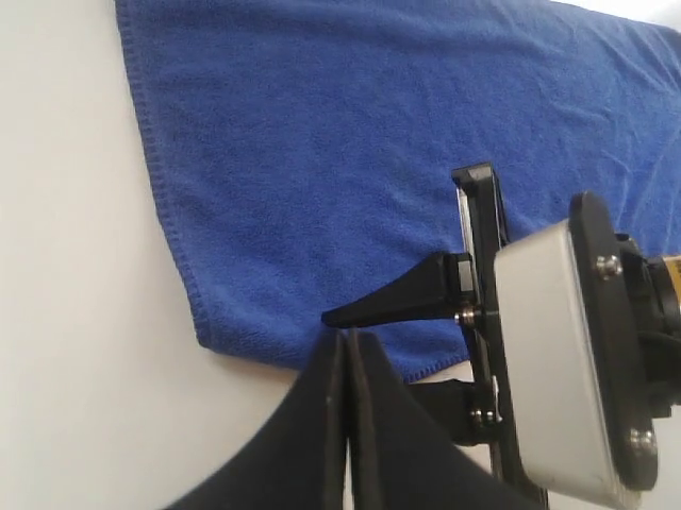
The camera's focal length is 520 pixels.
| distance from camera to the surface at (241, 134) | 0.274 meters |
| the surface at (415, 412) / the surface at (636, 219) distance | 0.454 meters |
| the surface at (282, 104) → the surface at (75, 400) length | 0.176 meters |
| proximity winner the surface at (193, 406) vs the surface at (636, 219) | the surface at (193, 406) |
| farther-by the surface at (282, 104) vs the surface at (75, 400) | 0.087 meters |
